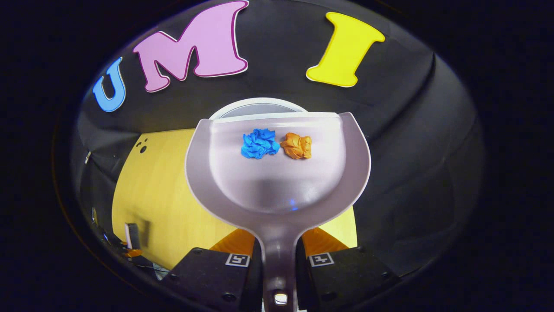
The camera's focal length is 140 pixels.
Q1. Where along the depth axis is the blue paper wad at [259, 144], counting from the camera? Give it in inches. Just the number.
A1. 6.4

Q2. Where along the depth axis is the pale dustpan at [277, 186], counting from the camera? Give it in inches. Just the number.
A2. 6.2

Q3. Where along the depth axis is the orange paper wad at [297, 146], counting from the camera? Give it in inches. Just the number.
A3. 6.2

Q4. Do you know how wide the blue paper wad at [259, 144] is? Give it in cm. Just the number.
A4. 4.4

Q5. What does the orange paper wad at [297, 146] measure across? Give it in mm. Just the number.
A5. 35

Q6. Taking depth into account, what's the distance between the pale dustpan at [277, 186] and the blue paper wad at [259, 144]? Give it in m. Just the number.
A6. 0.059

